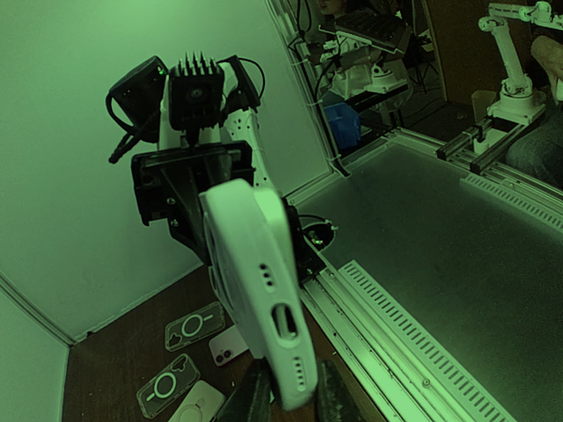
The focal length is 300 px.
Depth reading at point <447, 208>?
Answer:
About 56.9 centimetres.
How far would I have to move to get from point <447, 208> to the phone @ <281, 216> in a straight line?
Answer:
Around 59.8 centimetres.
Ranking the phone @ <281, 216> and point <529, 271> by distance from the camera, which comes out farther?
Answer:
point <529, 271>
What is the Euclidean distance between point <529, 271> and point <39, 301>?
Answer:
I get 119.8 centimetres.
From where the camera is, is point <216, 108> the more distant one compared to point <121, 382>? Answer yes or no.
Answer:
No
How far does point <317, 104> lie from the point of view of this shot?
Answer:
Somewhere near 72.3 centimetres.
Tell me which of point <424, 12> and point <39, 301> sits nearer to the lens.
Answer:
point <39, 301>
